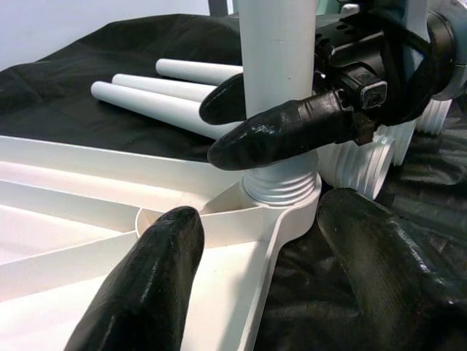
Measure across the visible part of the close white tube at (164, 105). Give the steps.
True size ≈ 2.6 cm
Edge pixels: (160, 120), (168, 95)
Size in the image = √((168 - 160)² + (120 - 95)²) = 26 px
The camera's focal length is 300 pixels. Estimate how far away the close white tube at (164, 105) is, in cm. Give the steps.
Depth = focal length × true size / size in the image = 300 × 2.6 / 26 = 30.0 cm
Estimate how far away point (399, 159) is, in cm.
22.1
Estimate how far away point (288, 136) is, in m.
0.136
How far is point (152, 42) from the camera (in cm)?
46.0
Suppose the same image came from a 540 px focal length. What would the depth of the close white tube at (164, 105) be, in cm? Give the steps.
Depth = focal length × true size / size in the image = 540 × 2.6 / 26 = 54.0 cm
